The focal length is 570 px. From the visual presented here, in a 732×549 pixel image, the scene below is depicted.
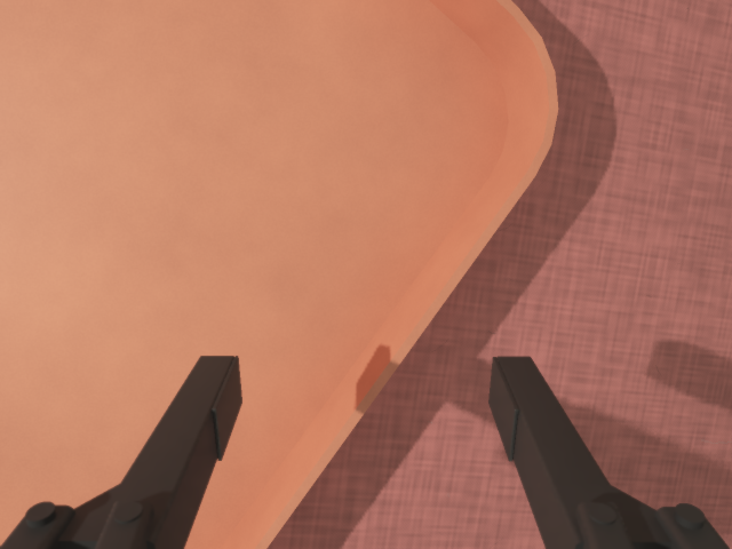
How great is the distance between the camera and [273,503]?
207mm

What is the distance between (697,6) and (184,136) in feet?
0.73

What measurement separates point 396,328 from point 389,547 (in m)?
0.10

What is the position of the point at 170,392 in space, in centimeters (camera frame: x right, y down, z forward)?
(-7.4, 4.5, 21.6)

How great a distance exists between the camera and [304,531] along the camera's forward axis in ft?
0.77

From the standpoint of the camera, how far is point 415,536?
0.809 ft

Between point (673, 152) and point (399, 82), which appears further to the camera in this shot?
point (673, 152)

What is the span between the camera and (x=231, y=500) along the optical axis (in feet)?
0.74

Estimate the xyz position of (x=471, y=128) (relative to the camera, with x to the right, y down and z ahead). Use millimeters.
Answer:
(43, -59, 229)

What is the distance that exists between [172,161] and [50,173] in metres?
0.04

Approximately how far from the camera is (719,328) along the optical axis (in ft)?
0.88

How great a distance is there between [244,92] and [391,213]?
7.2 centimetres

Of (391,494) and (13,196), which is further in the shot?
(391,494)

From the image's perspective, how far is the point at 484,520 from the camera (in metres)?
0.25

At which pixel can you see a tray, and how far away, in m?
[240, 222], 0.214 m

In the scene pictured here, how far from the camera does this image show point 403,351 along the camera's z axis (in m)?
0.20

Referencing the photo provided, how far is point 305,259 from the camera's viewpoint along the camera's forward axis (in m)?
0.22

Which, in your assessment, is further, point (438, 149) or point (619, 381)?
point (619, 381)
